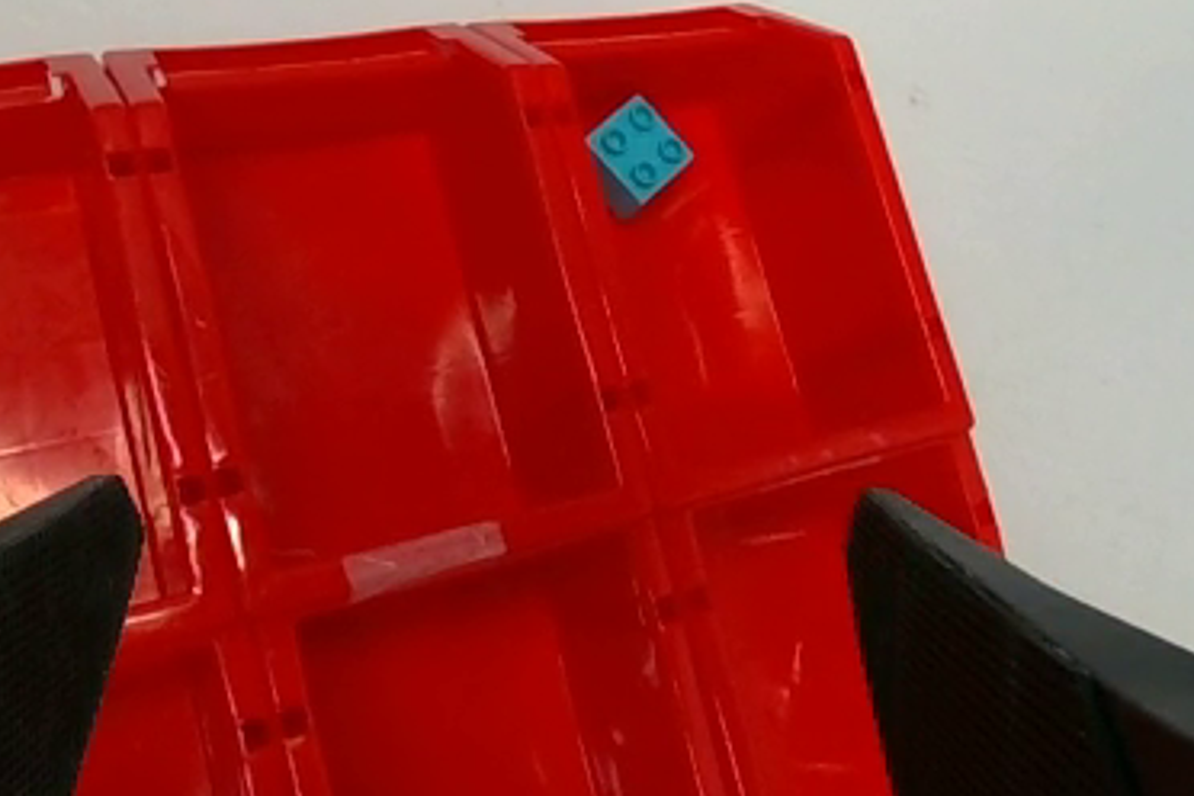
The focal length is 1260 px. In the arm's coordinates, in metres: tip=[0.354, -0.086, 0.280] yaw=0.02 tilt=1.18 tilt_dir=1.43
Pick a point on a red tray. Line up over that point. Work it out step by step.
Red tray: pixel (486, 787)
Going straight down, the gripper lands at: (250, 606)
Offset right in the image ~ 0.091 m
Offset up in the image ~ -0.050 m
Image right, in the arm's axes = (cos(yaw), sin(yaw)) = (cos(0.02), sin(0.02)) = (1.000, 0.020)
Image up, in the arm's axes = (-sin(yaw), cos(yaw)) = (-0.020, 1.000)
Move = offset right * image right + offset up * image up = 0.091 * (1.000, 0.020) + (-0.050) * (-0.020, 1.000) = (0.092, -0.048) m
New position = tip + move = (0.354, -0.086) + (0.092, -0.048) = (0.446, -0.134) m
Distance to move = sqrt(0.092**2 + (-0.048)**2) = 0.104 m
Lined up before the move (within 0.02 m)? 0.104 >= 0.02, so no
